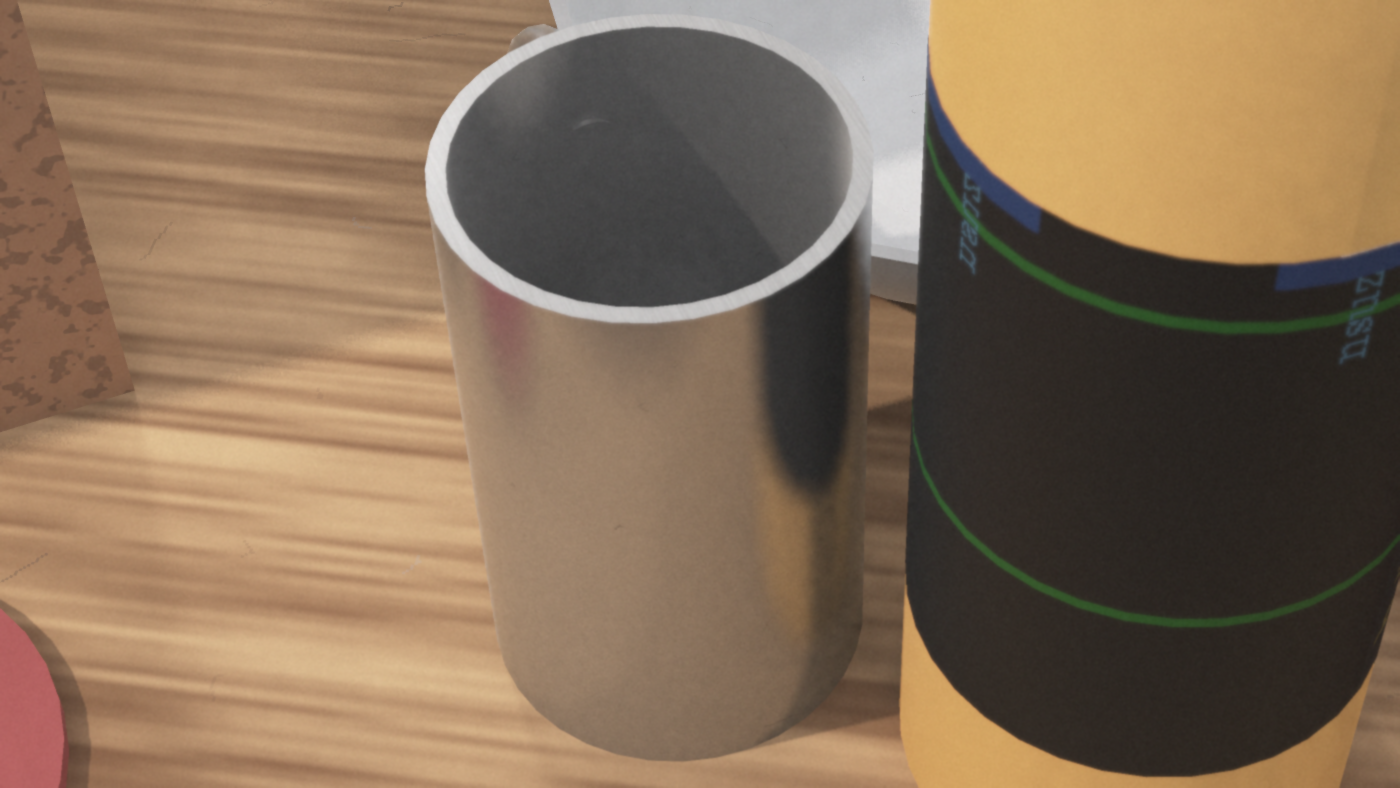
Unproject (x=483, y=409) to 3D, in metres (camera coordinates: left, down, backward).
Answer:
(0.033, 0.002, -0.385)

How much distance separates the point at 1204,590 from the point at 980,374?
1.73 inches

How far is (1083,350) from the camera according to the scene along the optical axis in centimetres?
31.8

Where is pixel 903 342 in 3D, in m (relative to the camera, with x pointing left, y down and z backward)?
(-0.040, -0.010, -0.496)

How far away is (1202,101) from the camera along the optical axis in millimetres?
281

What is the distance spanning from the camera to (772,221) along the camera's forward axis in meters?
0.416

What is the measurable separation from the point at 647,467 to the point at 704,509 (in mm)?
14

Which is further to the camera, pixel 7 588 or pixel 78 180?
pixel 78 180

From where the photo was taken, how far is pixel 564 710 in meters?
0.432

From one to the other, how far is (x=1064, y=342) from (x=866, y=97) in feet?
0.740

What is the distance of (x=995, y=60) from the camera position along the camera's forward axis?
0.978 feet

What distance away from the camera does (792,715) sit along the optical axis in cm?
43.4

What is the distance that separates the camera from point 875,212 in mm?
514

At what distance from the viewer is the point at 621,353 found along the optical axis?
35.6cm

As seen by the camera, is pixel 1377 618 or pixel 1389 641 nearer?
pixel 1377 618

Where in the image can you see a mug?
(672, 422)

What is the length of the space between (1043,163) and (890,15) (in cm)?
26.0

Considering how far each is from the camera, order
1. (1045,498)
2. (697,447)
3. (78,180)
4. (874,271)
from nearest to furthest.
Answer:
(1045,498) < (697,447) < (874,271) < (78,180)
